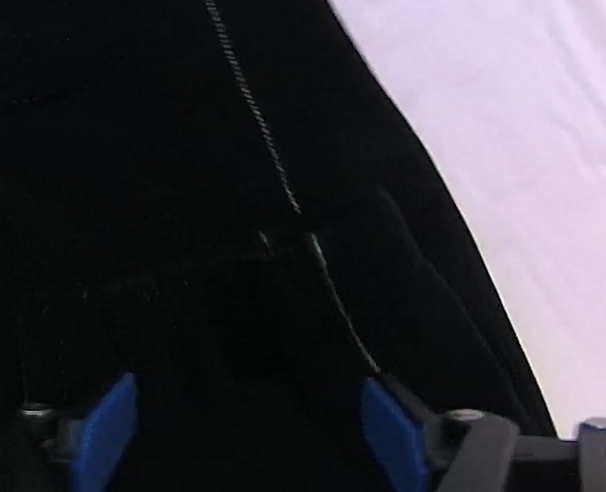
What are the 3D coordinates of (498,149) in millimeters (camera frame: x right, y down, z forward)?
(99, -48, 298)

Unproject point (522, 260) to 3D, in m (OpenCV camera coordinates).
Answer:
(0.102, 0.007, 0.275)

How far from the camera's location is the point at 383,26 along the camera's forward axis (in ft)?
1.03

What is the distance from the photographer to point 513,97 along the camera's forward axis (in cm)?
31.7

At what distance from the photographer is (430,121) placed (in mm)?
294

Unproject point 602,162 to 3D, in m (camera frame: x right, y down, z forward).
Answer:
(0.168, -0.046, 0.314)

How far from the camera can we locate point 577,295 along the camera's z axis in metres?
0.28

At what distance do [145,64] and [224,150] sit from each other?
44 mm

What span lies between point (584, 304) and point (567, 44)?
17.2cm

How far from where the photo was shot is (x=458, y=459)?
83 millimetres

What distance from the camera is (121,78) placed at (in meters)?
0.20

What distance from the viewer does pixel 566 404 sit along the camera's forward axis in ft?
0.83

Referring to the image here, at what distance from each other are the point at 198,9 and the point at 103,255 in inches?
3.79

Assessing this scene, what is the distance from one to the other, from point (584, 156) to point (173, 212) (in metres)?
0.23

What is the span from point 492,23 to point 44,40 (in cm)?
25.6

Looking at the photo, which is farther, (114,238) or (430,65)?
(430,65)

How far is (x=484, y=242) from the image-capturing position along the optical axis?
0.27m

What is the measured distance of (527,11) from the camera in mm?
351

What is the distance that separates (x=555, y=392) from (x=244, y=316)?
156mm
